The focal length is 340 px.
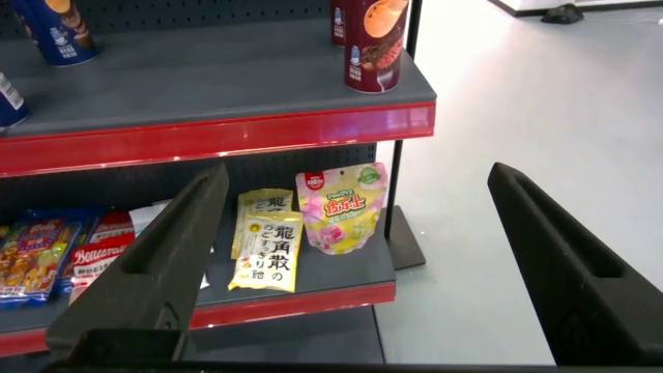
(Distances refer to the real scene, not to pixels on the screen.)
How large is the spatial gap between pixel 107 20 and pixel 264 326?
0.839 meters

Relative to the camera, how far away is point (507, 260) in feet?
4.530

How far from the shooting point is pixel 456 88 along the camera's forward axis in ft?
7.142

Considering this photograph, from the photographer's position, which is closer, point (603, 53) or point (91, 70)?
point (91, 70)

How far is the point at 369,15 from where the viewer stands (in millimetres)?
335

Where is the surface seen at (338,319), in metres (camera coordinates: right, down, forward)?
(0.019, 0.395, 1.036)

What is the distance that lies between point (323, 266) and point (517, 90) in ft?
6.685

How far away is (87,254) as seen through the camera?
70.1 centimetres

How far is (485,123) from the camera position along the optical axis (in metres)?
1.965

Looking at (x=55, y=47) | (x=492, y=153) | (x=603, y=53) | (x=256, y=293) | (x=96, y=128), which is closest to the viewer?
(x=96, y=128)

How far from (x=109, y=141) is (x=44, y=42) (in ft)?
0.765

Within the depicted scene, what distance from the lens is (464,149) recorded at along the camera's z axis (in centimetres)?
181.8

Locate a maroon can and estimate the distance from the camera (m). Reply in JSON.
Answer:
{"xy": [375, 41], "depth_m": 0.353}

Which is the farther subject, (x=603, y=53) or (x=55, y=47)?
(x=603, y=53)

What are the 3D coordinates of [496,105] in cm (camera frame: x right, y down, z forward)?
(100.0, -51.0, 207.7)

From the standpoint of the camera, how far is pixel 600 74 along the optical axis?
2.343 metres

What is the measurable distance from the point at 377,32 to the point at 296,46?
0.196 m

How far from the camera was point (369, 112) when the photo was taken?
0.381 meters
